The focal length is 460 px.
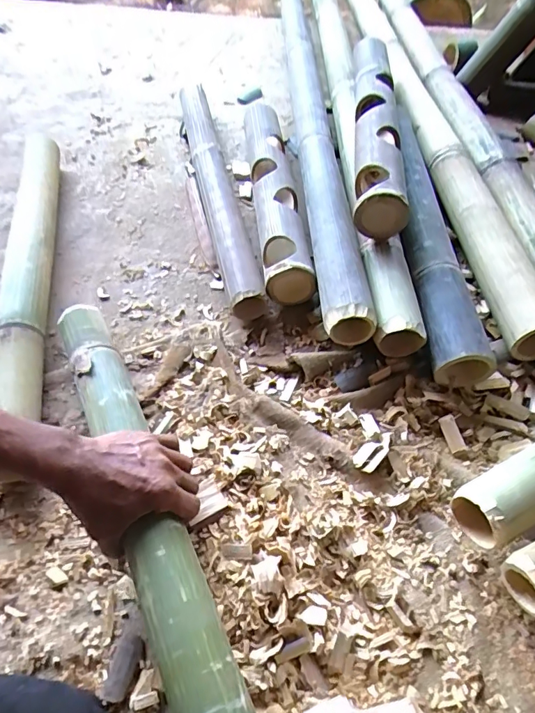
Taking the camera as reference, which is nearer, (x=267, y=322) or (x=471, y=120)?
(x=267, y=322)

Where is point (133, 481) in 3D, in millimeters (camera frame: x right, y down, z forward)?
(-126, 117, 436)

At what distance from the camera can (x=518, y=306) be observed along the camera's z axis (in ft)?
2.001

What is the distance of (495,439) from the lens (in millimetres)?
578

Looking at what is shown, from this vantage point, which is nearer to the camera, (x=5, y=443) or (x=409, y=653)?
(x=5, y=443)

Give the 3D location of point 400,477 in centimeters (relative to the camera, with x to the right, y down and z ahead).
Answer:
(15.6, 14.2, 54.4)

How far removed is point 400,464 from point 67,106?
1.009 m

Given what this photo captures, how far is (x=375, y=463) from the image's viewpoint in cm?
54.8

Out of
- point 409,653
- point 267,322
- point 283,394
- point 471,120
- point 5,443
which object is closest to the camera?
point 5,443

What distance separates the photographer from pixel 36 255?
0.683 m

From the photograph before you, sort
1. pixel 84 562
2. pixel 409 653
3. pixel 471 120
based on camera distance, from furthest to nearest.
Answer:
pixel 471 120
pixel 84 562
pixel 409 653

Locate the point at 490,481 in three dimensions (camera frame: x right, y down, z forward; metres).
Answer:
(0.227, 0.127, 0.473)

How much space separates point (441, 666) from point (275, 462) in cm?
25.7

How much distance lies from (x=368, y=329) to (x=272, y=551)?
293 mm

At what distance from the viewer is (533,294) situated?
1.983 ft

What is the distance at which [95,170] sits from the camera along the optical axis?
0.898 meters

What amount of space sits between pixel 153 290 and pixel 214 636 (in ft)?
1.625

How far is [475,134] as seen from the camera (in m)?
0.865

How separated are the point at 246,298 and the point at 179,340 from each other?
0.376 feet

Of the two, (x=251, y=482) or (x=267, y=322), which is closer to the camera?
(x=251, y=482)

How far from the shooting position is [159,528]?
0.442 meters

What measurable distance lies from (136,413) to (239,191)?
1.732ft

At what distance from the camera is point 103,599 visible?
18.86 inches
